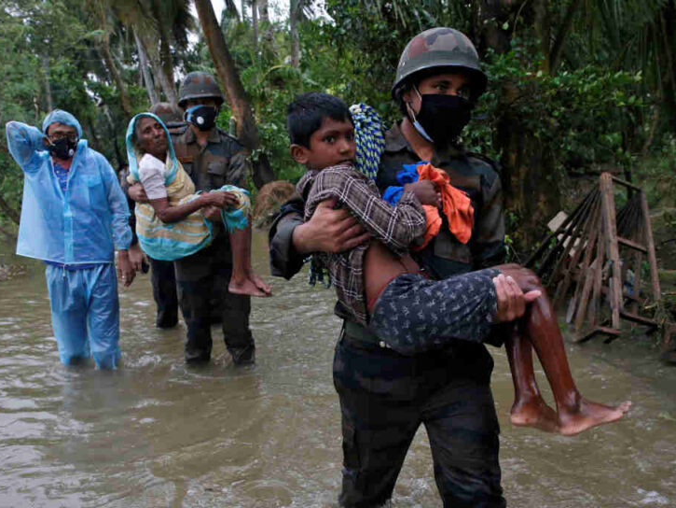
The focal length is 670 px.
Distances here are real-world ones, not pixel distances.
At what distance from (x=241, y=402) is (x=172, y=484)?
1.15 m

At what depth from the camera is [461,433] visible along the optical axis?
2.15m

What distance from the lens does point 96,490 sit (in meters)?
3.42

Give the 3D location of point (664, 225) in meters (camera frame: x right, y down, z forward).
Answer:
(5.40, -0.47, 10.82)

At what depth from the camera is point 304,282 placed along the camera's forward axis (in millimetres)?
8961

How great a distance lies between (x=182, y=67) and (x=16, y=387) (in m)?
28.4

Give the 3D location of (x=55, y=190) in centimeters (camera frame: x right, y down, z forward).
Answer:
(-198, -45, 475)

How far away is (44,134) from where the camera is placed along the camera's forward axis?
4.74 metres

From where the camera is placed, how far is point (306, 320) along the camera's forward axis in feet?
22.3

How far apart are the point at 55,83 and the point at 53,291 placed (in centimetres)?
2122

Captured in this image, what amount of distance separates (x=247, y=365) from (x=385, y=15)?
4155 mm

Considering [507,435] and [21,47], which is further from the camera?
[21,47]

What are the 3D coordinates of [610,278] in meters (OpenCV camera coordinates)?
(2.22, 0.20, 5.35)

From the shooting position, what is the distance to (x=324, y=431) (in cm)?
403

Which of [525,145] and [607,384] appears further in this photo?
[525,145]

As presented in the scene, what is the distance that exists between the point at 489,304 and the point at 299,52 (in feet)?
72.9

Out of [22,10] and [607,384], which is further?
[22,10]

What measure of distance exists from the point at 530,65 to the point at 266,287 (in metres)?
3.74

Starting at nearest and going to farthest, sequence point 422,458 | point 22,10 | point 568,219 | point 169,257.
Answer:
point 422,458 < point 169,257 < point 568,219 < point 22,10

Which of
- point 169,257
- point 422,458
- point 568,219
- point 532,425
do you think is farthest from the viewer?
point 568,219

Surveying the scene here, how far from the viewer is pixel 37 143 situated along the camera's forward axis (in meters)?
4.65

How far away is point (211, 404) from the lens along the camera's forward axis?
14.9 ft

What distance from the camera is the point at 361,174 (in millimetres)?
2090
